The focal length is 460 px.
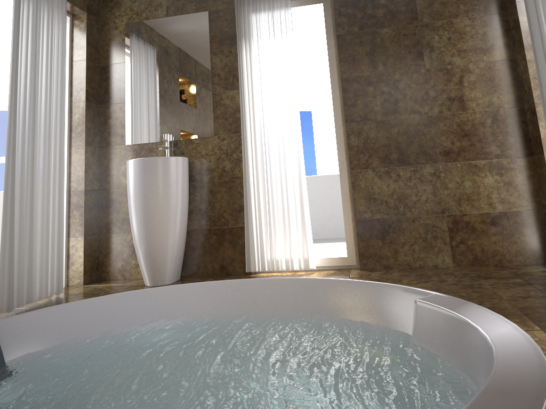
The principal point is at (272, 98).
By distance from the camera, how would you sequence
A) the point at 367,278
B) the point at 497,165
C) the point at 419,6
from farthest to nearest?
the point at 419,6
the point at 497,165
the point at 367,278

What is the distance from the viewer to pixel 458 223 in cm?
323

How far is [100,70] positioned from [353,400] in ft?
11.5

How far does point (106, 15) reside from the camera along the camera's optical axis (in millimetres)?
4118

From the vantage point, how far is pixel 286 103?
11.9 ft

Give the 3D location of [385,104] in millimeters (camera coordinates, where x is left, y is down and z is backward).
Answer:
(-848, 41, -3482)

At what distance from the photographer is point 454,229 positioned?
3.23 m

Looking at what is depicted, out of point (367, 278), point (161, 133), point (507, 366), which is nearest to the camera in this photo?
point (507, 366)

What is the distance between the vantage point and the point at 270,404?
3.76 feet

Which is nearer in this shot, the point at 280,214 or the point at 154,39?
the point at 280,214

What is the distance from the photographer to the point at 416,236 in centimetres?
327

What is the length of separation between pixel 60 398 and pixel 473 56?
319 centimetres

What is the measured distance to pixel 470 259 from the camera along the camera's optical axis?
10.4 ft

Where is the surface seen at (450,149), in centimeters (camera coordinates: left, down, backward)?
(-128, 37, -333)

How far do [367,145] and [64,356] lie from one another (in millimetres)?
2396

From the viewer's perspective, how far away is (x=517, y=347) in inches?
41.7

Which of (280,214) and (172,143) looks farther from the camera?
(172,143)

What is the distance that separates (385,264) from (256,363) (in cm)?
208

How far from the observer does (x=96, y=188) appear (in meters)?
3.80

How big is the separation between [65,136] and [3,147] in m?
0.51

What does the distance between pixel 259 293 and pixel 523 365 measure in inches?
51.1

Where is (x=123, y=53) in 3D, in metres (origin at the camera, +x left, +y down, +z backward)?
(1.30, -0.39, -4.01)

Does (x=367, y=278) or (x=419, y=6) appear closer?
(x=367, y=278)
